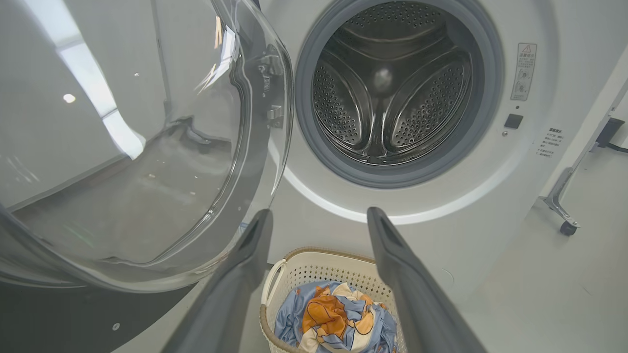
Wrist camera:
Prompt: Find the distance between the spot at pixel (461, 127) and the camera.
Response: 36.6 centimetres

Prompt: depth of the spot at pixel (489, 201)
Response: 39.2 centimetres

Prompt: Camera-to-spot at pixel (515, 38) range?
Response: 29.7 centimetres

